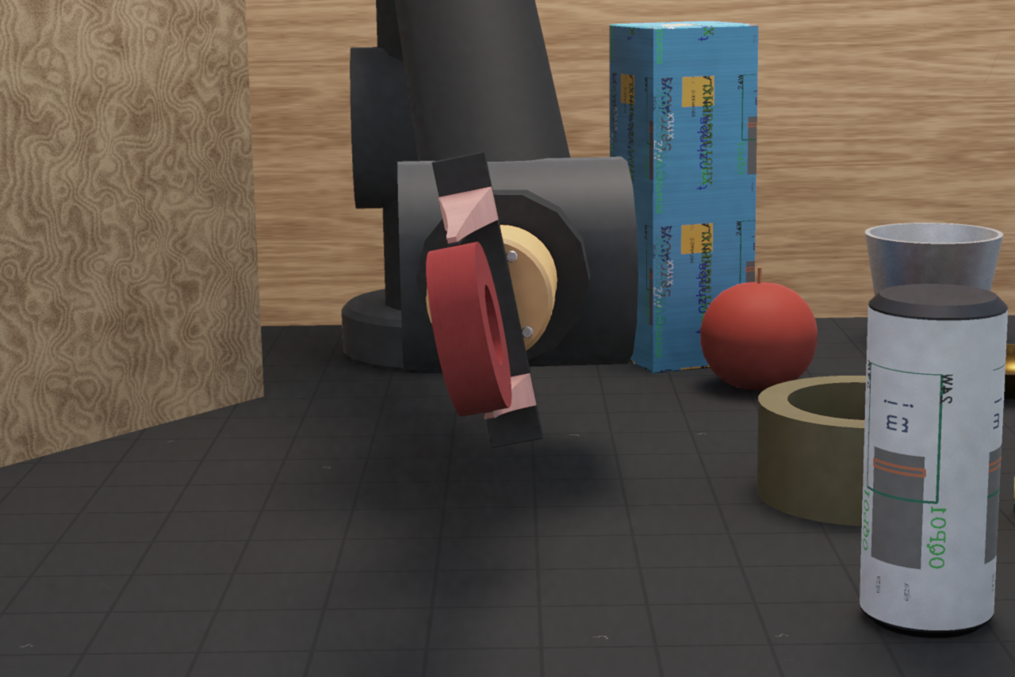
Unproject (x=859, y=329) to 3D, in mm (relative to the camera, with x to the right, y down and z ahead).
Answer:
(252, -7, 1257)

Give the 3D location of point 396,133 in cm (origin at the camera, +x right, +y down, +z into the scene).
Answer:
(-7.1, -13.1, 112.2)

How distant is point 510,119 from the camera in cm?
92.3

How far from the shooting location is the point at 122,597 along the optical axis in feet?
2.462

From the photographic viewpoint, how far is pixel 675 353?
44.74 inches

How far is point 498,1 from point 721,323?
0.781 feet

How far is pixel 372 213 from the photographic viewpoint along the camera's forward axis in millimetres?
1568

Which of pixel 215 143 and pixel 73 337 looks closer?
pixel 73 337

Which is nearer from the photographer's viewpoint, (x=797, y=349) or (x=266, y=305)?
(x=797, y=349)

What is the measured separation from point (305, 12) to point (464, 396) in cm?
93.3

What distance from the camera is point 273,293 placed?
1.584 metres

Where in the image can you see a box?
[686, 173]

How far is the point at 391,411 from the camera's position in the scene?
1.052 meters

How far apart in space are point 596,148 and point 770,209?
6.50 inches

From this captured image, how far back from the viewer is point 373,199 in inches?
45.45

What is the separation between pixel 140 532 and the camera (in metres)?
0.835

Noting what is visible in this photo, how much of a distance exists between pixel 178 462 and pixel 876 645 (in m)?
0.421
